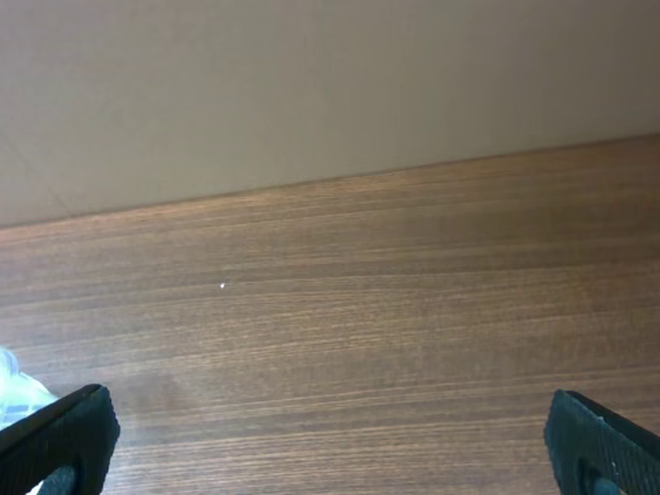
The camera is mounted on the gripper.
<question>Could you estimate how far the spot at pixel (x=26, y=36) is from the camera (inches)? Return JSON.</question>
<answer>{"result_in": 11.9}</answer>
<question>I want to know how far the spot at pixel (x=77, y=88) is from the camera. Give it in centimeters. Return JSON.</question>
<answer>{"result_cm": 34.0}</answer>
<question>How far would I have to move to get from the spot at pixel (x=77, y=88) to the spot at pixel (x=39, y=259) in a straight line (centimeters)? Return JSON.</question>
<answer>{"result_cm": 18.1}</answer>
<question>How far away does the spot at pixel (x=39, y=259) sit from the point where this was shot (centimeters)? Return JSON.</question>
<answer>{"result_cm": 42.7}</answer>
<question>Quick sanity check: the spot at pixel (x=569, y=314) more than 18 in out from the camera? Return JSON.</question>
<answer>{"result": false}</answer>
